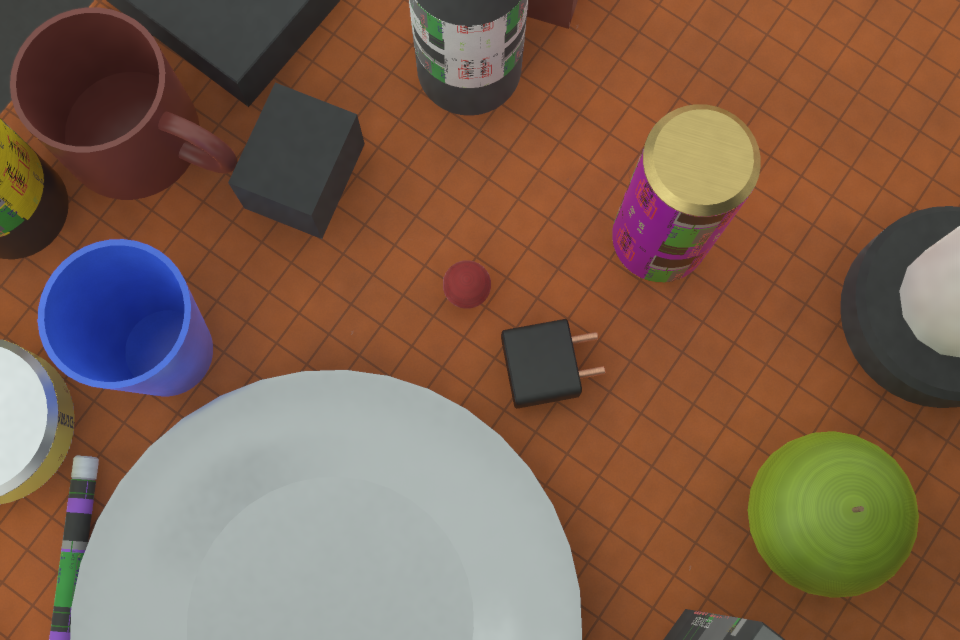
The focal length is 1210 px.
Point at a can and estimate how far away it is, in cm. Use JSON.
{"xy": [684, 191], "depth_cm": 53.9}
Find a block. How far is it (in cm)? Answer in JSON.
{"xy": [298, 160], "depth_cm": 63.4}
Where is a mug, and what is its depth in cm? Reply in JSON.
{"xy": [105, 97], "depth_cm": 68.5}
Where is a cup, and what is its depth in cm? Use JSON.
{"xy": [124, 321], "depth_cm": 64.5}
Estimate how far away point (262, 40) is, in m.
0.66
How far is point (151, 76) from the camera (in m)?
0.69
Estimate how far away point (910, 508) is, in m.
0.58
